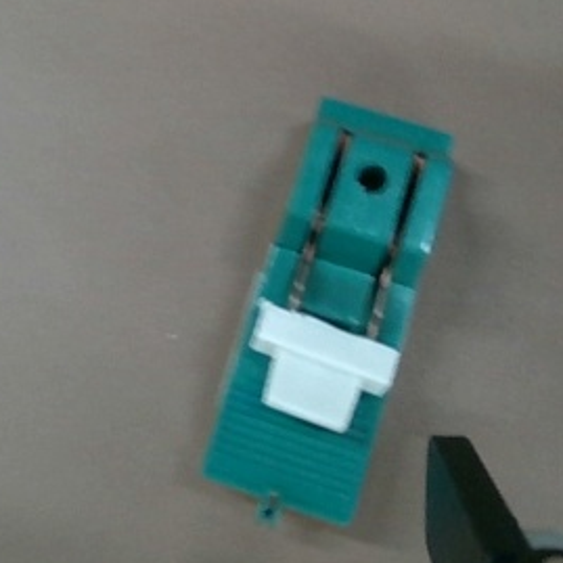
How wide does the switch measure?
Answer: 4.5 cm
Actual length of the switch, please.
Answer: 12.2 cm
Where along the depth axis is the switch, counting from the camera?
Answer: 22.7 cm
